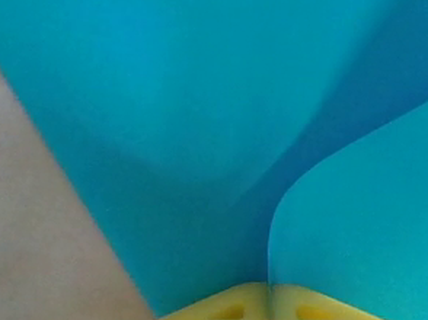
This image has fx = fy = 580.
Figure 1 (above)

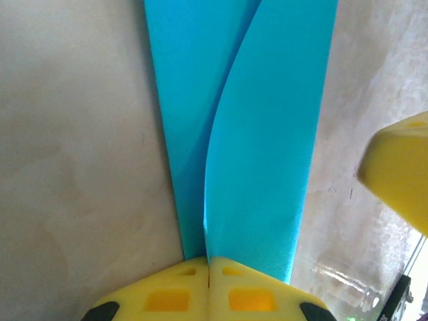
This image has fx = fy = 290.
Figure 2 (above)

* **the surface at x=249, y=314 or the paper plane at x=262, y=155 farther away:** paper plane at x=262, y=155
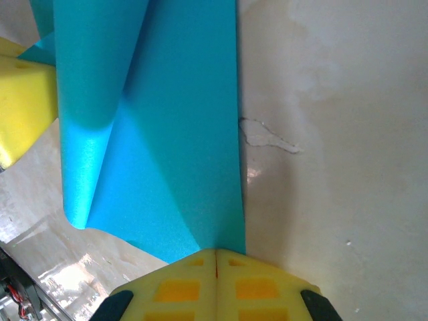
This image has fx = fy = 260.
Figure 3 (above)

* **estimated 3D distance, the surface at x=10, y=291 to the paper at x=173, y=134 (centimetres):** 45
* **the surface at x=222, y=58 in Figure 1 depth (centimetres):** 8
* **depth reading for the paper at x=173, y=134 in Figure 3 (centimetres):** 8
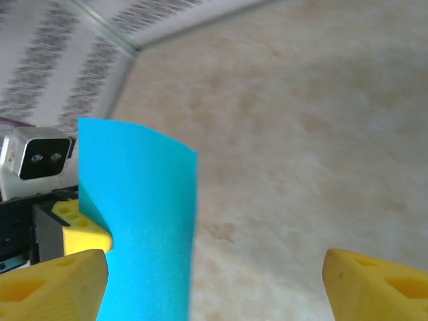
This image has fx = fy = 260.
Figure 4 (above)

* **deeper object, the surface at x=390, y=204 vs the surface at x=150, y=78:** surface at x=150, y=78
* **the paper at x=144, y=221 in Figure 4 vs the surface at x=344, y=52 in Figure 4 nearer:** paper at x=144, y=221 in Figure 4
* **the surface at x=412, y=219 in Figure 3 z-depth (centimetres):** 5
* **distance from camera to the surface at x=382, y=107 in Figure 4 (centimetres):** 31
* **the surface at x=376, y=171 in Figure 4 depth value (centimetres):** 29
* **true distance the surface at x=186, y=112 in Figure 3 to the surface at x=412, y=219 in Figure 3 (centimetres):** 6
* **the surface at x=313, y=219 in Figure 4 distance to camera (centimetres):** 32
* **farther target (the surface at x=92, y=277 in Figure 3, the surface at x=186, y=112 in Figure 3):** surface at x=92, y=277 in Figure 3
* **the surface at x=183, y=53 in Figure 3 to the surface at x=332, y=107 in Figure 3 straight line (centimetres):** 4
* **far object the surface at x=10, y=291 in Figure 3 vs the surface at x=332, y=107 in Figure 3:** surface at x=10, y=291 in Figure 3
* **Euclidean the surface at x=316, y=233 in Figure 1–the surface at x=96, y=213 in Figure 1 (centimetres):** 4
